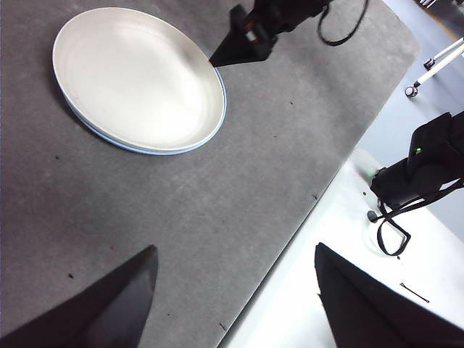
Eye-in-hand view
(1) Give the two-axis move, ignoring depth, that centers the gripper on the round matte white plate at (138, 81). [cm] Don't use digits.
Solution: Left: thirteen centimetres and up: three centimetres
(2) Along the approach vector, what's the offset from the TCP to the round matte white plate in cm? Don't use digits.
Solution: Thirty-three centimetres
